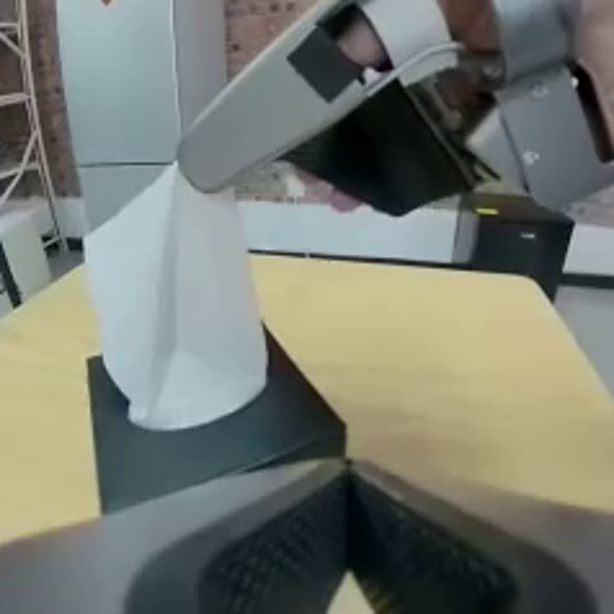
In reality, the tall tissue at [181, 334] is 0.07 m wide.
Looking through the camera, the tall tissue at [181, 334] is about 0.16 m away.
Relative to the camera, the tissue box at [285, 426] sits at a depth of 0.17 m.
